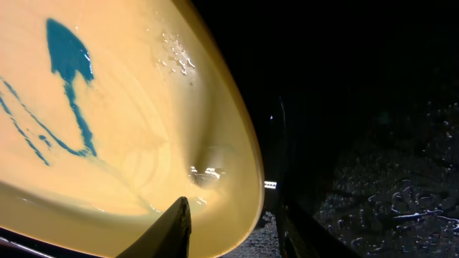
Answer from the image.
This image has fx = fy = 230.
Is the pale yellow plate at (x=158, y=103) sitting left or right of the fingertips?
left
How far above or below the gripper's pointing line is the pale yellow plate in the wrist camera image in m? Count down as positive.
-0.044
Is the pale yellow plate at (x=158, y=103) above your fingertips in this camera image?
yes
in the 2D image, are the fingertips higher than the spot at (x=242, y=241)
yes
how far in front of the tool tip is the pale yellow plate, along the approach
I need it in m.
0.008
